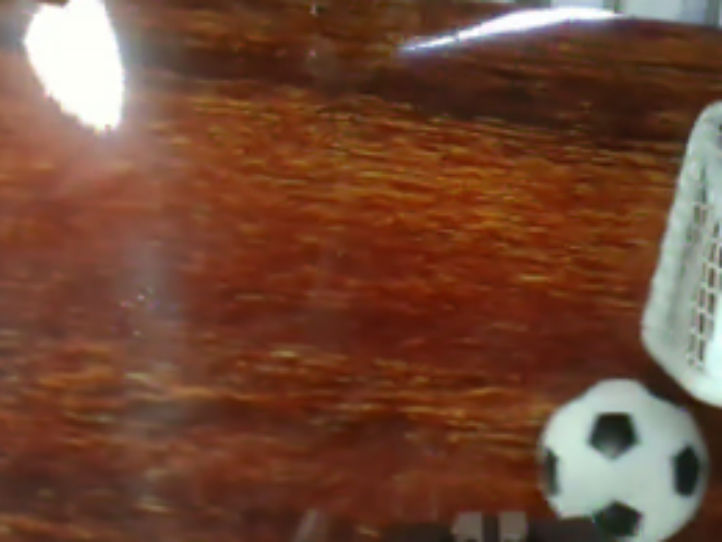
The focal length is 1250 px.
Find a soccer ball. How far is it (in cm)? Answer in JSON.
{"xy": [623, 449], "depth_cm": 25.4}
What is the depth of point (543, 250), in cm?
28.8
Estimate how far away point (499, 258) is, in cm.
28.7
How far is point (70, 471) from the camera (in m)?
0.28
